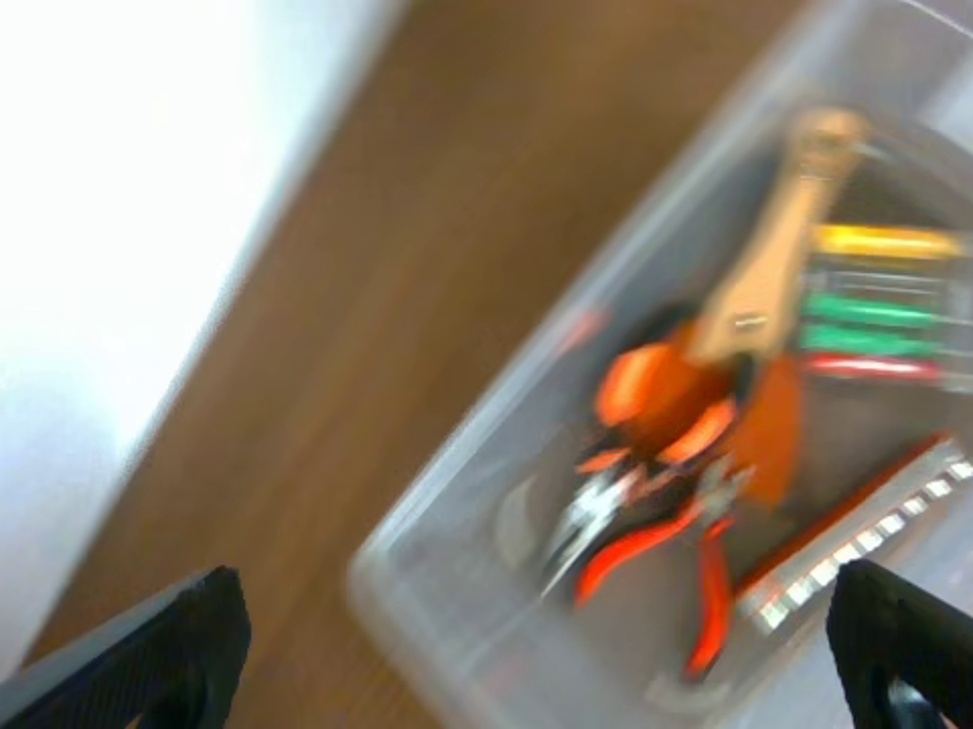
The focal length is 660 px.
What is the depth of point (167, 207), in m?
0.34
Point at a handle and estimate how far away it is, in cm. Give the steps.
Pixel: (751, 310)
Endpoints: (730, 356), (842, 109)
Apparent span = √((842 − 730)² + (356 − 109)²) = 271 px
Real span ≈ 13.4 cm
Depth = focal length × real span ÷ apparent span = 660 × 13.4 ÷ 271 = 32.6 cm
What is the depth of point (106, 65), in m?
0.28
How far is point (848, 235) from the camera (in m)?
0.31
